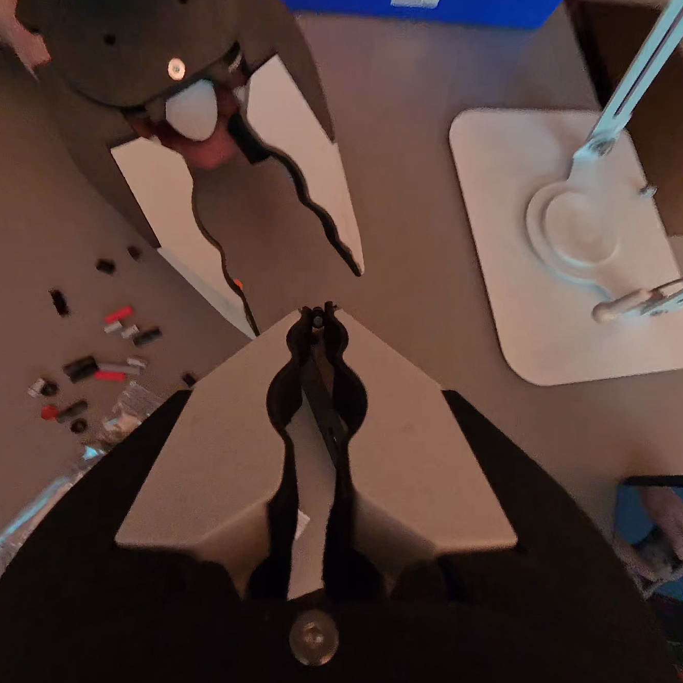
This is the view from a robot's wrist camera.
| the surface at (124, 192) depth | 0.165 m |
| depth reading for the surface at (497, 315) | 0.300 m |
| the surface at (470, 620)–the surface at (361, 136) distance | 0.331 m |
